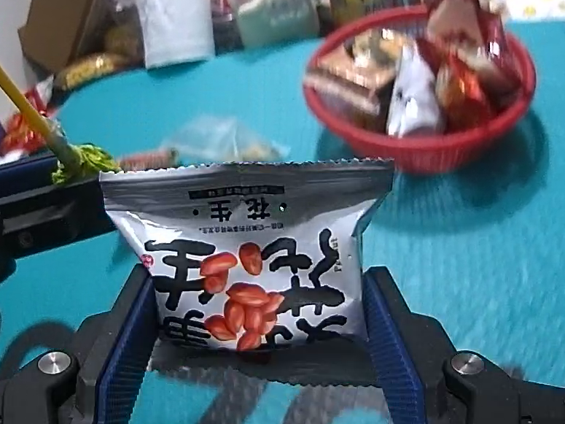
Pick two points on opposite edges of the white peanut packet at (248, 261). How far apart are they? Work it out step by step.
Real size: about 4.6 cm
Edges: (246, 163), (250, 349)
Apparent size = sqrt((250 - 246)^2 + (349 - 163)^2) = 186 px
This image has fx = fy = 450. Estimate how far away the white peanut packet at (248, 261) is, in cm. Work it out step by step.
Distance from the camera = focal length * real size / apparent size = 450 * 4.6 / 186 = 11.1 cm
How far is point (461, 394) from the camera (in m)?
0.067
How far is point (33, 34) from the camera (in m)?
0.605
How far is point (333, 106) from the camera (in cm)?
32.8
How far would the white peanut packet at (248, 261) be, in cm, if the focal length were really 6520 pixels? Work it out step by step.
Distance from the camera = focal length * real size / apparent size = 6520 * 4.6 / 186 = 161.2 cm
